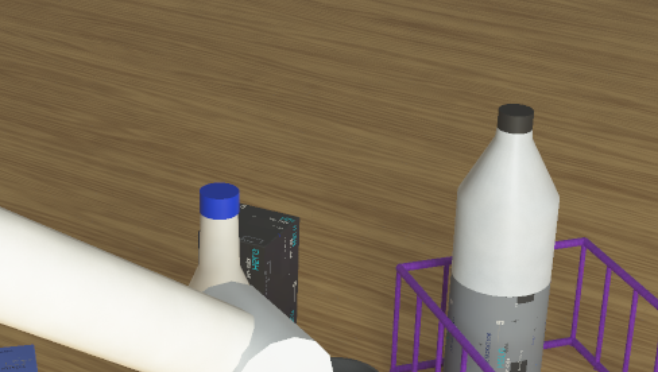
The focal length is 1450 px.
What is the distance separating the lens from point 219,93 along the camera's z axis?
2109 mm

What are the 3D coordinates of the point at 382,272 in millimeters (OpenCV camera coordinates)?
(59, 97, 1621)

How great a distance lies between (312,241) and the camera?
5.528 ft

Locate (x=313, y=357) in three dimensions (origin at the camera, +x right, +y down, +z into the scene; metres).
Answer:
(-0.010, 0.107, 0.900)

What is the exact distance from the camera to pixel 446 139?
197.9 cm

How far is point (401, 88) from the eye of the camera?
84.75 inches

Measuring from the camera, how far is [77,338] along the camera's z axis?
797 millimetres

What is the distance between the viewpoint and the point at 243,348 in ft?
2.887

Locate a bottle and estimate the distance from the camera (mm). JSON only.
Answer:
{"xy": [500, 279], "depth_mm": 1253}

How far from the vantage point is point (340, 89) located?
214.0 centimetres

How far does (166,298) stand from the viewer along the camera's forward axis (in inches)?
32.76
